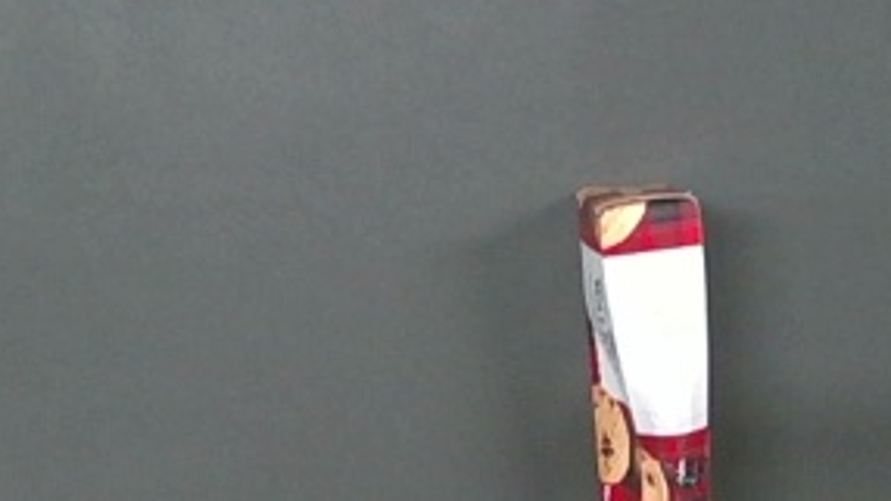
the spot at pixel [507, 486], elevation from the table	0mm.
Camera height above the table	554mm.
